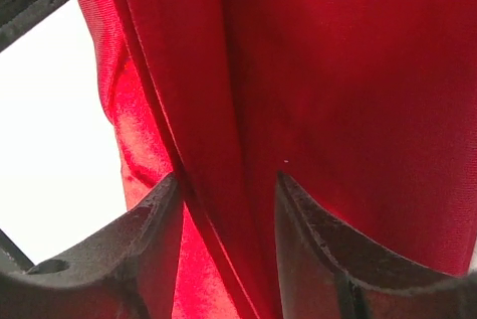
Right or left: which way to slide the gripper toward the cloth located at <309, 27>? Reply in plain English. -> With the gripper as reference, the cloth located at <309, 27> sits to the right.
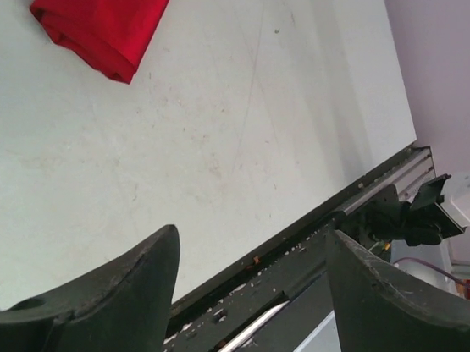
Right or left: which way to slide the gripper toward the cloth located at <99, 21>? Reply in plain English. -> With the gripper as reference, the cloth located at <99, 21> sits to the left.
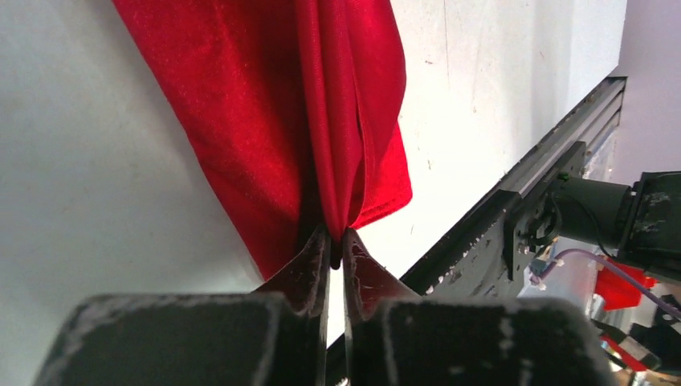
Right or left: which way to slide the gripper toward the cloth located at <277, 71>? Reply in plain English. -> With the gripper as reference, the cloth located at <277, 71> sits to the left.
